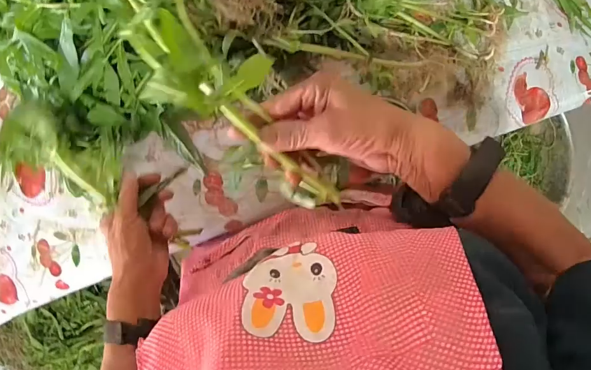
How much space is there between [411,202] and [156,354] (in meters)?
0.25

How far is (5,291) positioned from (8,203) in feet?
0.52

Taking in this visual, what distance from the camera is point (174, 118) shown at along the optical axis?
0.49 meters

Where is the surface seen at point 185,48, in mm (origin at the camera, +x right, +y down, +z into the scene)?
(-77, -99, 261)

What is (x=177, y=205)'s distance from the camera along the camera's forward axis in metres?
0.50

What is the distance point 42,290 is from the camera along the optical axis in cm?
52.3

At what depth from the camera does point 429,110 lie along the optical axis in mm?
495

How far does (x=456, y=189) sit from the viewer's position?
0.29 meters

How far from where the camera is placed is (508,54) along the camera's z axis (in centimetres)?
48.7

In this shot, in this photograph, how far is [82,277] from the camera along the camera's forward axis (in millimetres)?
523

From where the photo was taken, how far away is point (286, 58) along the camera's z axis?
1.573ft

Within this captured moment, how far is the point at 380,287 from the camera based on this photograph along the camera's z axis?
236 mm

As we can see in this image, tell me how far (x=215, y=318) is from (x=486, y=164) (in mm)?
230

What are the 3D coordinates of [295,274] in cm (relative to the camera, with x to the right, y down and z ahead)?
(0.0, 6.2, 26.8)

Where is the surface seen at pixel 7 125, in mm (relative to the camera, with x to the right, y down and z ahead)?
(-323, -74, 354)

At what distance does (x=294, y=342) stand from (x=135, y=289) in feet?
0.68

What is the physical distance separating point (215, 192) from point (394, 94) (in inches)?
10.39
